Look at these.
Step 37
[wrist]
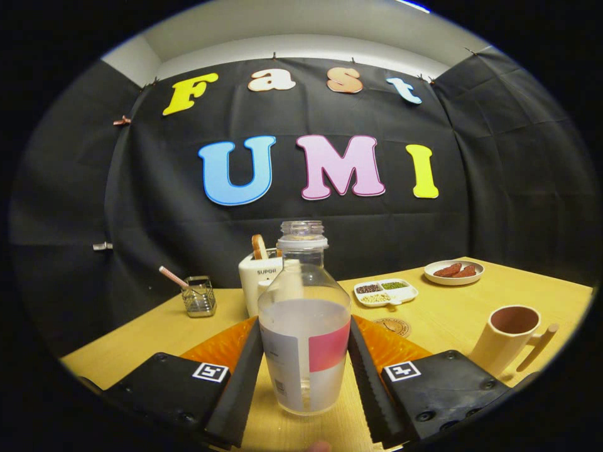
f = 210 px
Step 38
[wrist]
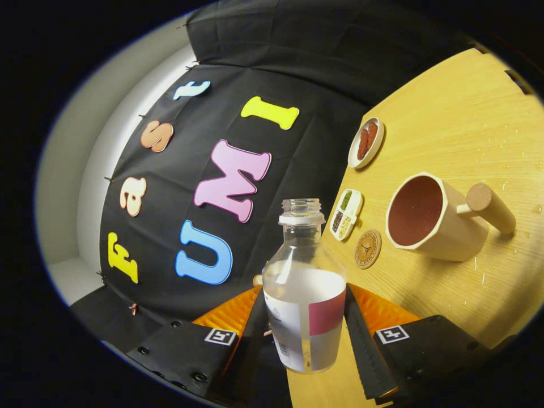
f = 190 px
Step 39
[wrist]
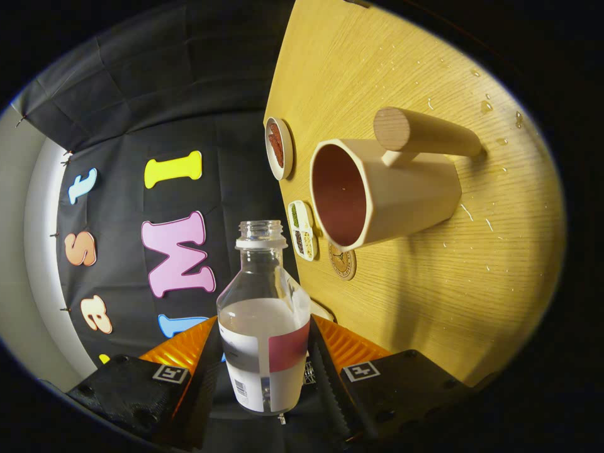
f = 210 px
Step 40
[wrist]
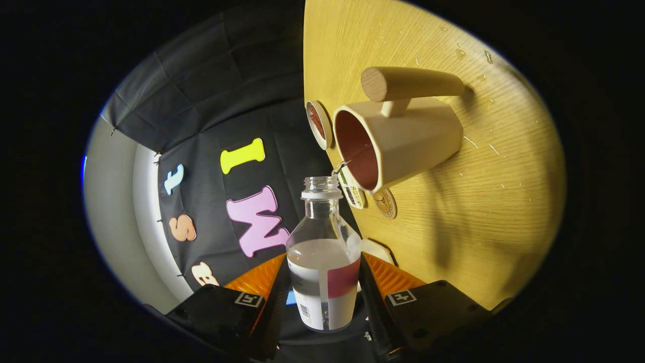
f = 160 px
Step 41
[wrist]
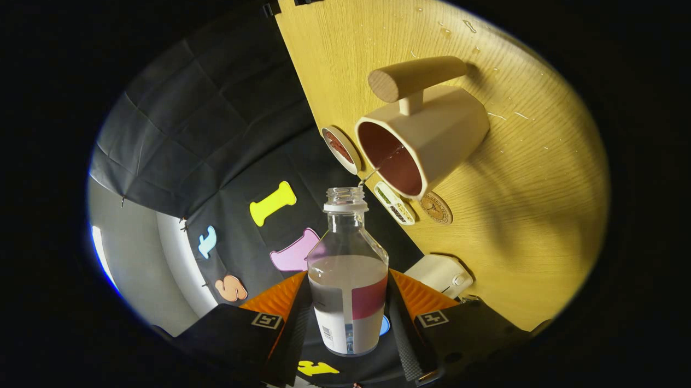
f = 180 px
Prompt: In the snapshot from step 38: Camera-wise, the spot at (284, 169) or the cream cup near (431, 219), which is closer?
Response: cream cup near (431, 219)

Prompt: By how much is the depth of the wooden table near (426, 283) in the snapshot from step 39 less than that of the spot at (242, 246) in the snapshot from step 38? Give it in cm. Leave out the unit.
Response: 59.3

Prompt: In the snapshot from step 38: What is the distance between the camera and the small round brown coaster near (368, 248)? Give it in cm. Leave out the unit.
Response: 34.8

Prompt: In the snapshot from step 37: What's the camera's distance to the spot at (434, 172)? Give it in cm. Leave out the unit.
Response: 84.0

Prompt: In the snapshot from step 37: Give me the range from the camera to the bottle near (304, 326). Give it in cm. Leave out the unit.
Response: 9.9

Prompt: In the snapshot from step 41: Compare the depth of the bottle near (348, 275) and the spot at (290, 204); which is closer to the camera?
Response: bottle near (348, 275)

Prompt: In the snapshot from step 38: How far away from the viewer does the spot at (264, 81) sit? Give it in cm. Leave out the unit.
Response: 88.5

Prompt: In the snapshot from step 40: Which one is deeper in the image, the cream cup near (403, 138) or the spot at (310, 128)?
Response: spot at (310, 128)

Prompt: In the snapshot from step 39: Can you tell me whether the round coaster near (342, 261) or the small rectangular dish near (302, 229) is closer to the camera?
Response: round coaster

